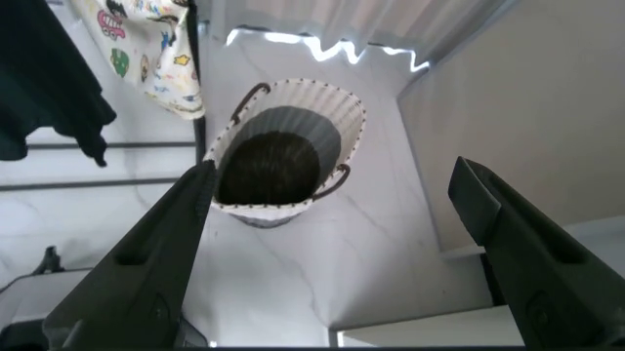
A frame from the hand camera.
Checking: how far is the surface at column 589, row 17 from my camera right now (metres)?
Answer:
0.878 metres
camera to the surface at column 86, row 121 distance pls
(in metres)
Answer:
0.526 metres
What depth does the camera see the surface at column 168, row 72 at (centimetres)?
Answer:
50.2 centimetres
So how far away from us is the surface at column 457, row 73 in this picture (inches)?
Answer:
49.9 inches
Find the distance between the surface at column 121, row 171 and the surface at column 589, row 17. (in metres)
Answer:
1.544 metres
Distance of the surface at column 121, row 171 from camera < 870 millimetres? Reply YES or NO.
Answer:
NO
